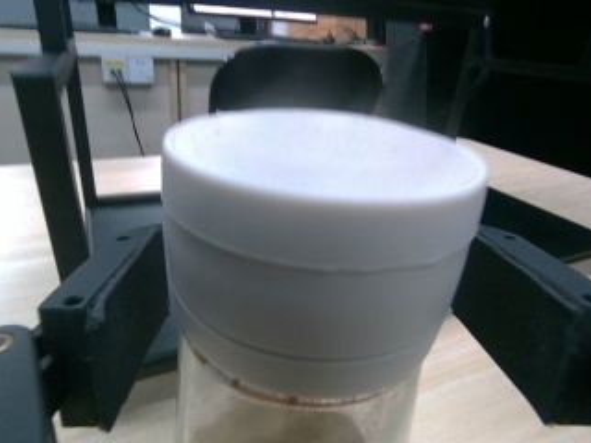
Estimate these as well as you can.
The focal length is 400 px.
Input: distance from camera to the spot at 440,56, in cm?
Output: 151.5 cm
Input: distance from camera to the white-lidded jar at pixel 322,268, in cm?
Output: 5.7 cm
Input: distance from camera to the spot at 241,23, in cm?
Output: 180.4 cm
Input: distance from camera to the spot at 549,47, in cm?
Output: 132.8 cm
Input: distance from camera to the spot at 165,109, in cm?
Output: 146.3 cm
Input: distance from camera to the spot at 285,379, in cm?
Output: 6.8 cm
